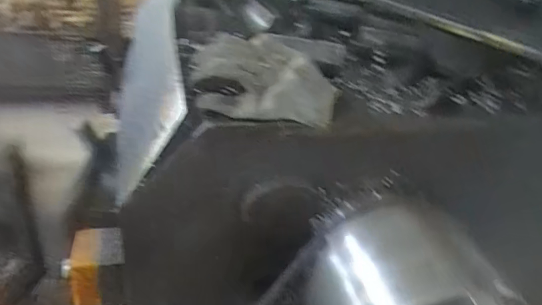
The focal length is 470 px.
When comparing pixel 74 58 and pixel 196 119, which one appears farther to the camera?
pixel 74 58

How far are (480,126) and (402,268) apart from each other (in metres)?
0.225

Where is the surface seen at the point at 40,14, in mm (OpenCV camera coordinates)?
(-1278, -767, 2597)

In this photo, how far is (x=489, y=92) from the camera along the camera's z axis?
604mm

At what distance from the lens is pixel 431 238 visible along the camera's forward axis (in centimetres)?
44.7

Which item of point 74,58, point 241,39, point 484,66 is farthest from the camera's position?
point 74,58

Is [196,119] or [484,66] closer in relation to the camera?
[196,119]

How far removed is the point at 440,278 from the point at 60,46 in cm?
252.5

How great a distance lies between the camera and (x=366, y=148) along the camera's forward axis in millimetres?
509

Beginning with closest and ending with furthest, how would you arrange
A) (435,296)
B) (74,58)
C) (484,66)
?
(435,296), (484,66), (74,58)

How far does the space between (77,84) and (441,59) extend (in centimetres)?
219.4

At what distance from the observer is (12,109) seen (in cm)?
235.8

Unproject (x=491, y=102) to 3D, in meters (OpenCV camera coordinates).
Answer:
(0.288, -0.065, 0.610)

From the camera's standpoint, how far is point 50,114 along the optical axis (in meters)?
2.325

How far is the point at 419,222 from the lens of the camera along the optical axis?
46.9 centimetres

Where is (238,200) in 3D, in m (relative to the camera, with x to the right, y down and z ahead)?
(-0.037, 0.054, 0.534)

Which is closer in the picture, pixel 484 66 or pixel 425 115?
pixel 425 115

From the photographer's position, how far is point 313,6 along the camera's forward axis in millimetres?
715

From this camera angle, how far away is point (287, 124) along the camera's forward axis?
48.0cm

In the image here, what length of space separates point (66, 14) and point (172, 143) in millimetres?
2399

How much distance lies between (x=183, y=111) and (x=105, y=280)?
0.849ft

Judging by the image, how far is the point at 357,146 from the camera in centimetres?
50.7

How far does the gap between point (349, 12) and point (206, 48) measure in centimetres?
29.0
